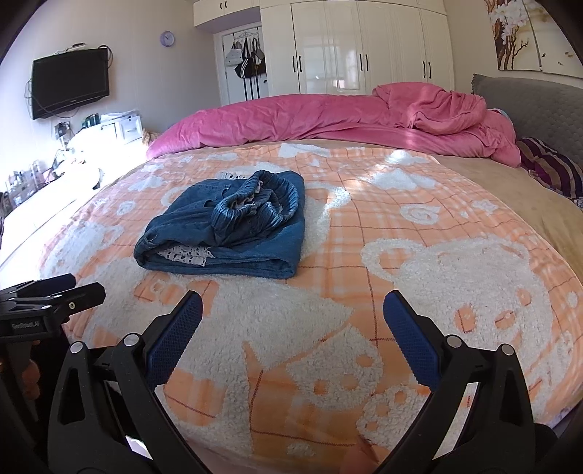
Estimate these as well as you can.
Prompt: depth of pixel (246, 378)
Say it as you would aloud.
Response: Thirteen centimetres

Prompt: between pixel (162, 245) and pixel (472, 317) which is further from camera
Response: Pixel (162, 245)

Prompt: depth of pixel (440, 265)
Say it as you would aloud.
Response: Nineteen centimetres

